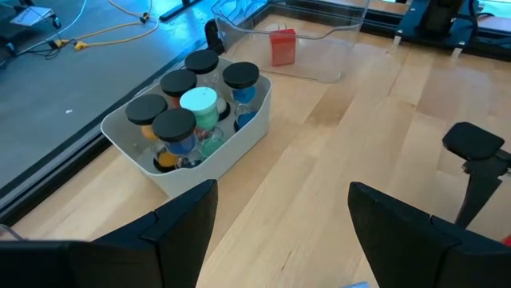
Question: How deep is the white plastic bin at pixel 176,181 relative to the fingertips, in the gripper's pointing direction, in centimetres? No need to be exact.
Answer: 15cm

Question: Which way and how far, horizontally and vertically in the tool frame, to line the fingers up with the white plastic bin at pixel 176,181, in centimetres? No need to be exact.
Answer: 10cm to the left / 7cm down

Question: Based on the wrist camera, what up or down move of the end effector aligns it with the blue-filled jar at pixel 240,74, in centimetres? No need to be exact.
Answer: 3cm up

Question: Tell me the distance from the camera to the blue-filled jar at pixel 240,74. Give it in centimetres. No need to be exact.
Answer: 33cm

